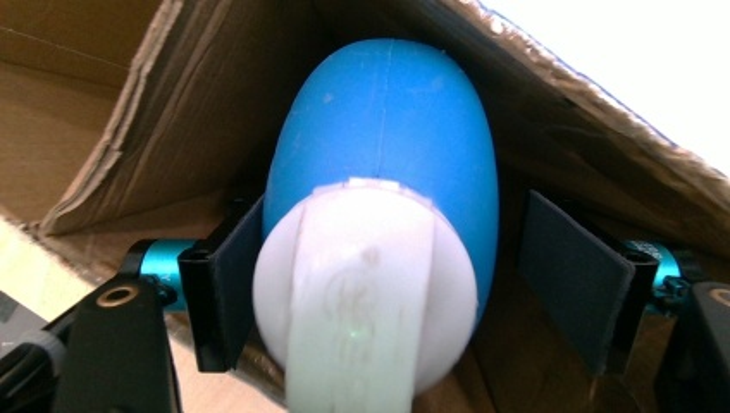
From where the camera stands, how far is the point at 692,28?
0.695ft

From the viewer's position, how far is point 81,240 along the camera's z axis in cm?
8.9

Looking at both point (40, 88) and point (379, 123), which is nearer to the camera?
point (379, 123)

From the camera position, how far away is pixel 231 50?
0.106m

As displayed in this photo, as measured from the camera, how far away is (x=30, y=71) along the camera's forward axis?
6.31 inches

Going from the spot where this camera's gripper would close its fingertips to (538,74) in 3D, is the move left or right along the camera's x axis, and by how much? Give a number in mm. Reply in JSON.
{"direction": "right", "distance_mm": 27}

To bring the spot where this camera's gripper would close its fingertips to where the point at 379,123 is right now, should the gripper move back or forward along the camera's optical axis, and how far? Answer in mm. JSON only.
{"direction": "back", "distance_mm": 40}

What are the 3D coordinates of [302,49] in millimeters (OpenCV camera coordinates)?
(-25, -64, 150)

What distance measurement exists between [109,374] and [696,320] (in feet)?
0.300

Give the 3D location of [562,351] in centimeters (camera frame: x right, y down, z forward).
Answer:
(7.3, 5.4, 13.8)

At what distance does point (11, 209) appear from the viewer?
0.289 ft

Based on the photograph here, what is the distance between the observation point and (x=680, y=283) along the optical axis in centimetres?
7.1

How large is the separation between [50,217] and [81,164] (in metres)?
0.050

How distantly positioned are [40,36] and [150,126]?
0.123 m

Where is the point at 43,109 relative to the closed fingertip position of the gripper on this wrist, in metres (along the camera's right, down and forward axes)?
(-0.131, -0.044, 0.026)

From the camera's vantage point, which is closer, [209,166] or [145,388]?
[145,388]

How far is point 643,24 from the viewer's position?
0.214 m

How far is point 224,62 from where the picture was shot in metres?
0.107

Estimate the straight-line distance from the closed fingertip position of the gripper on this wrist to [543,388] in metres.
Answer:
0.087

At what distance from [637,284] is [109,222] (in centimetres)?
12.5

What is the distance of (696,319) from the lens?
0.063 m

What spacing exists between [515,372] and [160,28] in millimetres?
171

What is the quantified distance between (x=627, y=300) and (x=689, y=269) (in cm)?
1.6

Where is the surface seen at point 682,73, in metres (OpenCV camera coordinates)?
(0.185, -0.078, 0.216)

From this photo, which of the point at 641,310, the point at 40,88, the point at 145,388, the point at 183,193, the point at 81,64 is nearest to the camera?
the point at 145,388

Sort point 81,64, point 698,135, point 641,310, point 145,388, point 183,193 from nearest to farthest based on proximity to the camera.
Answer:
point 145,388
point 641,310
point 183,193
point 81,64
point 698,135
